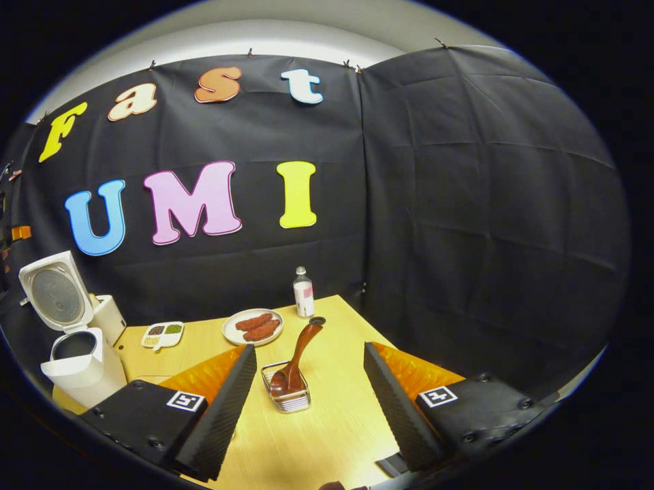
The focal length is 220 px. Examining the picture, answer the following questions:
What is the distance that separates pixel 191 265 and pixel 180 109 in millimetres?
730

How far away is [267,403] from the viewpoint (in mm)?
330

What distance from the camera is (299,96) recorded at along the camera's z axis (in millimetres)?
765

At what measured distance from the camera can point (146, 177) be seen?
56.4cm

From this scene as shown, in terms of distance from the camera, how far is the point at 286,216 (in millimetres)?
845

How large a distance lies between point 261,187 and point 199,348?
0.680m

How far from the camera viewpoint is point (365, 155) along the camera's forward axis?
952 millimetres

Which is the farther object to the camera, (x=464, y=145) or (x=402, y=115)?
(x=402, y=115)

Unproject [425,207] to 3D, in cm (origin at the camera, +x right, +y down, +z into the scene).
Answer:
(38.5, -16.3, 77.8)

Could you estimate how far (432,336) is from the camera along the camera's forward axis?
2.594 feet

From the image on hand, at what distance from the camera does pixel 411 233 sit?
84.5cm

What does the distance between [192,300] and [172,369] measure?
0.377m

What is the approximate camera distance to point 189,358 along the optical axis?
1.482 feet

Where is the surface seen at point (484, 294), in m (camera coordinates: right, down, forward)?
(0.569, 0.191, 0.610)

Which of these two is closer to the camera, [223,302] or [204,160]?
[204,160]

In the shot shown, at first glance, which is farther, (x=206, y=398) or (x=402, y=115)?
(x=402, y=115)

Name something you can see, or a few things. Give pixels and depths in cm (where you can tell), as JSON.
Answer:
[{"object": "wire chopstick holder", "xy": [287, 398]}, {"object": "white box", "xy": [110, 316]}, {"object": "small bottle", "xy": [302, 293], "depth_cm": 65.8}, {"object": "yellow table", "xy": [346, 421]}, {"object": "wooden spoon", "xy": [301, 350], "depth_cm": 36.3}, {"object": "white rice cooker", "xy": [78, 364]}]

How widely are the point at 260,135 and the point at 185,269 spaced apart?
2.170ft
